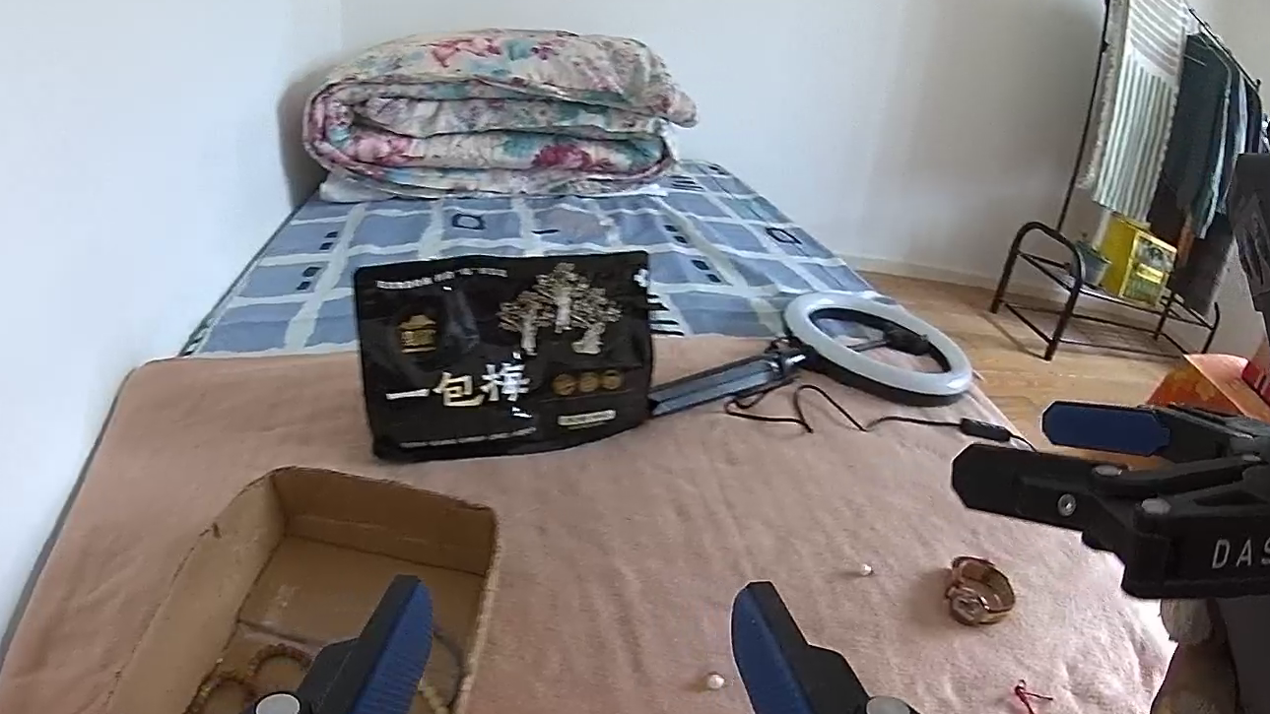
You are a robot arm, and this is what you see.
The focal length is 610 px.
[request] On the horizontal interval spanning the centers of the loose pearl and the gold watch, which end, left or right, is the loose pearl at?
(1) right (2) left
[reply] 2
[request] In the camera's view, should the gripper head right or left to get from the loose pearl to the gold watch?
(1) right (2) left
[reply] 1
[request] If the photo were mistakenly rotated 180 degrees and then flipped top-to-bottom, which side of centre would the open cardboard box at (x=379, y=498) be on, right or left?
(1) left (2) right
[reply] 2
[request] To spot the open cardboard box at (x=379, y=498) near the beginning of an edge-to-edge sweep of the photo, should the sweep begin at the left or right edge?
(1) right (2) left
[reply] 2
